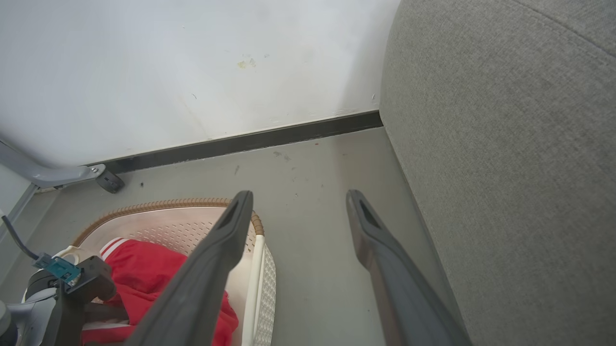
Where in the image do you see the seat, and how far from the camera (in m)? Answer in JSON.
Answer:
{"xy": [505, 143], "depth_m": 0.151}

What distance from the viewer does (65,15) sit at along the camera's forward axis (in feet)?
1.104

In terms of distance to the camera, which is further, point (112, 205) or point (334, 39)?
point (112, 205)

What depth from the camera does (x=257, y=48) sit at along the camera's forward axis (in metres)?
0.400

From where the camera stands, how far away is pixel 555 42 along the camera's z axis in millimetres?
123

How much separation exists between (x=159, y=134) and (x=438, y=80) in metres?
0.572

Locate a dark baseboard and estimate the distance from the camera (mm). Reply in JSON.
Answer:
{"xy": [240, 142], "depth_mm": 560}

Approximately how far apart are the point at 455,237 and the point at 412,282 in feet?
0.617

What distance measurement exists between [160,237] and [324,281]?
0.280m

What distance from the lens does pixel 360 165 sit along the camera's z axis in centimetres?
49.1

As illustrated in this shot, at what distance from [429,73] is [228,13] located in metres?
0.317

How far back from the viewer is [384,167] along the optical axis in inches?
18.75

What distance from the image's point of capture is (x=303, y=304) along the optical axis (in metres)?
0.367

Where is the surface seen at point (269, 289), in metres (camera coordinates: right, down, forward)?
(-0.049, 0.122, 0.292)

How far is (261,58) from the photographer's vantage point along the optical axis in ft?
1.355

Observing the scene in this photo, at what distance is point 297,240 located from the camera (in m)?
0.428

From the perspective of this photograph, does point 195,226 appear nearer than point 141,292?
No

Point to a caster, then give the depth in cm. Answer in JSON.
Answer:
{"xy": [110, 181], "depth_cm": 56.7}

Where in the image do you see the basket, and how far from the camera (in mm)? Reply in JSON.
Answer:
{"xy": [163, 207], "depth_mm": 334}

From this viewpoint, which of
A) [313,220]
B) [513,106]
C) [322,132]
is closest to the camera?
[513,106]

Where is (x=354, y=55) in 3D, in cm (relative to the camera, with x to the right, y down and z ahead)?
(8.1, -24.1, 41.3)
